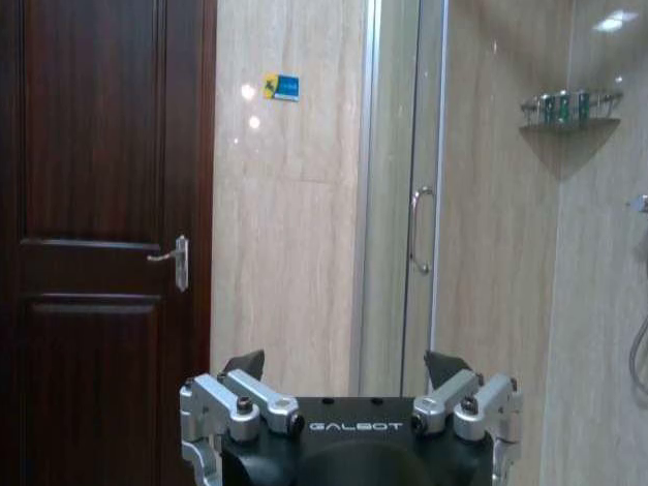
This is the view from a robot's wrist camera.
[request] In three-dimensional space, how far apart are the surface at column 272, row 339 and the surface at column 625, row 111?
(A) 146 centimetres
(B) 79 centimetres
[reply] (A)
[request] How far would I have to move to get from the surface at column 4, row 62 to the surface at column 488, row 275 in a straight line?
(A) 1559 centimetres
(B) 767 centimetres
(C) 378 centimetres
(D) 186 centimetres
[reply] (D)
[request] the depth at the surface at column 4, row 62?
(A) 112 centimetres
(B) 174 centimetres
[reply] (A)
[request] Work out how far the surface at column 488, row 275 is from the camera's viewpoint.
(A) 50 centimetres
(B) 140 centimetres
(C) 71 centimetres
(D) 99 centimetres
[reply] (B)
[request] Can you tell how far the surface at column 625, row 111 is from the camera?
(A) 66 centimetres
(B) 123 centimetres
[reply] (B)
